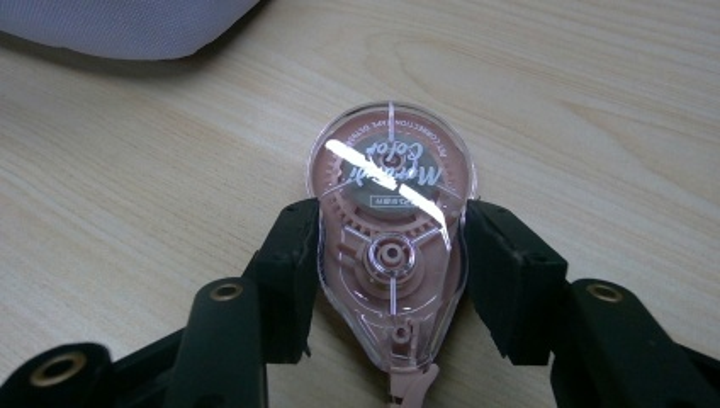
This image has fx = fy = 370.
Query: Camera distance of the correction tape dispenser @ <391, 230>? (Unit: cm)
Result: 9.4 cm
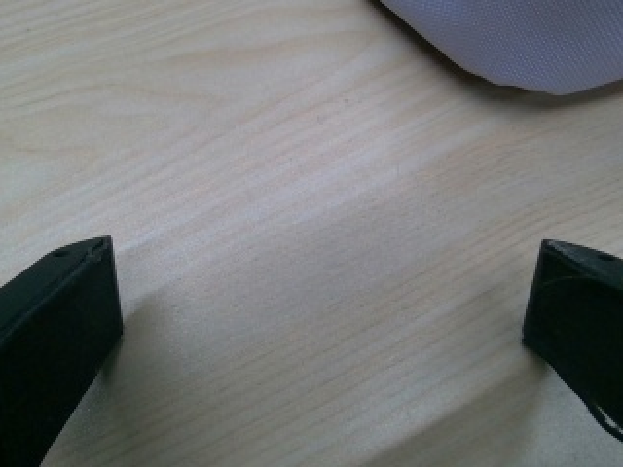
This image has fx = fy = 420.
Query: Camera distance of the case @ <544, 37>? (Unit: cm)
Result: 12.5 cm
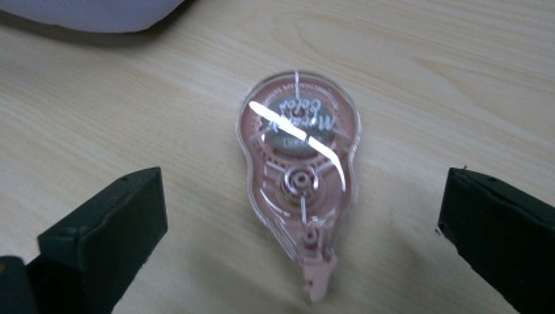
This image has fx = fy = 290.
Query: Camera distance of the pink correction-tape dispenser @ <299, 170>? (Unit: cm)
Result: 10.9 cm
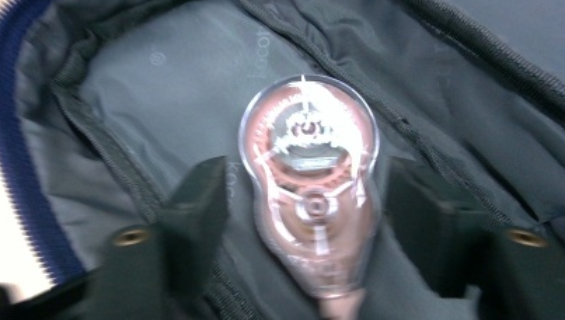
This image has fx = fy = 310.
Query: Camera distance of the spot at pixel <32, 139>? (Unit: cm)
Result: 9.4 cm
